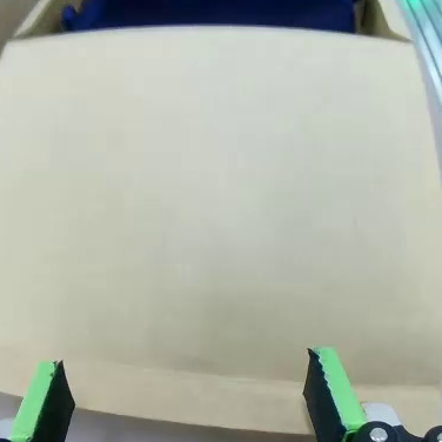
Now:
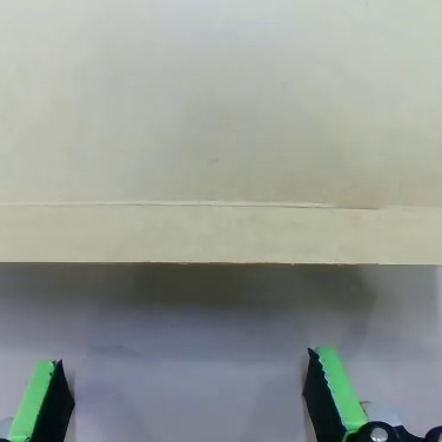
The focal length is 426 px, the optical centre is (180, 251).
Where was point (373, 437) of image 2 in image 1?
on the gripper
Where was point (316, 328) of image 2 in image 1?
out of view
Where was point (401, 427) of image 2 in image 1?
on the gripper
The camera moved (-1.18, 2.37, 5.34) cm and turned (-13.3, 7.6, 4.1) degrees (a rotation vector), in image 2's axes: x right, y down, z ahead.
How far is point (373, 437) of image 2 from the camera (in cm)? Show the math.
In image 1: it moves with the camera, so can't triangulate
Depth ~ 8.8 cm
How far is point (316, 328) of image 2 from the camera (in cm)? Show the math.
In image 1: out of view, so can't triangulate
Depth ~ 15.3 cm
